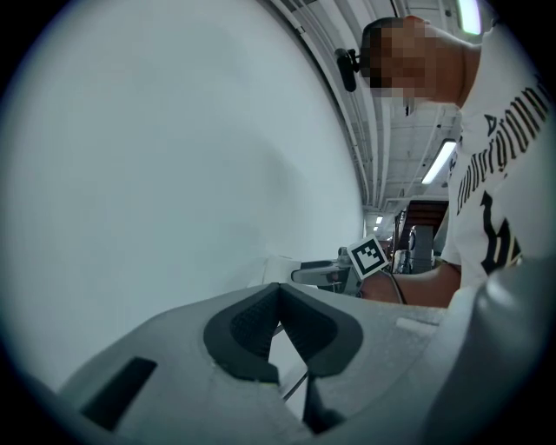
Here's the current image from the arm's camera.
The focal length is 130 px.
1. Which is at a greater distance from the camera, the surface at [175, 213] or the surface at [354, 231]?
The surface at [354, 231].
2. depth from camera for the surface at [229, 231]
258 mm.
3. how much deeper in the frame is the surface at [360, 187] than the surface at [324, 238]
1830 mm.
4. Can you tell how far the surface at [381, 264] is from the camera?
203 mm.
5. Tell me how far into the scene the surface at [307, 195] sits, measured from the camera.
538 mm.
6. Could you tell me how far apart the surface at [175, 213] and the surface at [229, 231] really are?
110 mm.
